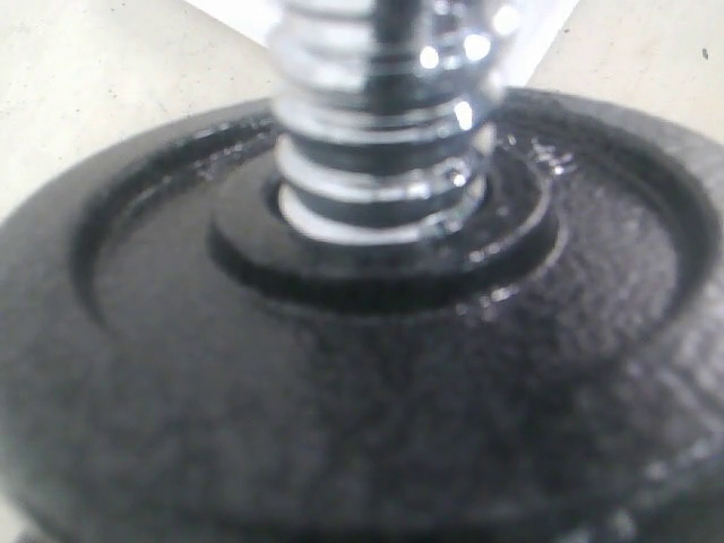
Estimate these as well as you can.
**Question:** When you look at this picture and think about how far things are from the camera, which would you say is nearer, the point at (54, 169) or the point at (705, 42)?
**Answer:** point at (705, 42)

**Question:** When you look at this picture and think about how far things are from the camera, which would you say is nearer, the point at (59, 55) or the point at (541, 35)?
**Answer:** point at (541, 35)

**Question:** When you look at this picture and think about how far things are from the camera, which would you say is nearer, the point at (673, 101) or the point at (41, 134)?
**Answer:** point at (673, 101)

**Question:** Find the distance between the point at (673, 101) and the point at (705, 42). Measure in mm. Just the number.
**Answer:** 28

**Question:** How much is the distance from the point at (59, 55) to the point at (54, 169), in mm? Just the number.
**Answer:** 57

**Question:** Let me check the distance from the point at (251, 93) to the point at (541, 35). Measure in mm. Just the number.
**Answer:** 130

